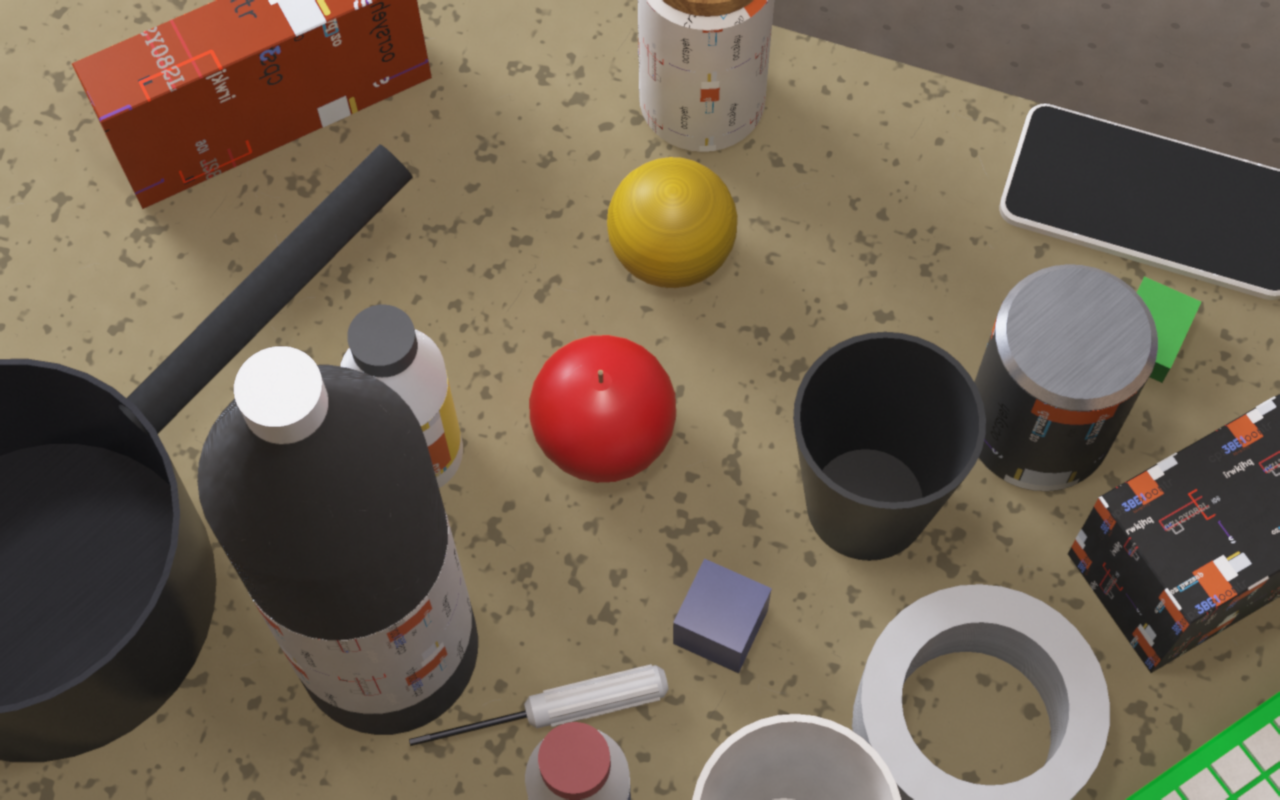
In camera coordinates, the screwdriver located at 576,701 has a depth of 961 millimeters.
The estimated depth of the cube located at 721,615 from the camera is 958 millimeters.
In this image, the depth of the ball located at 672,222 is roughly 1009 millimeters.
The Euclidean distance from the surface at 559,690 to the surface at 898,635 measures 162 millimeters.
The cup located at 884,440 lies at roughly 1013 millimeters from the camera.
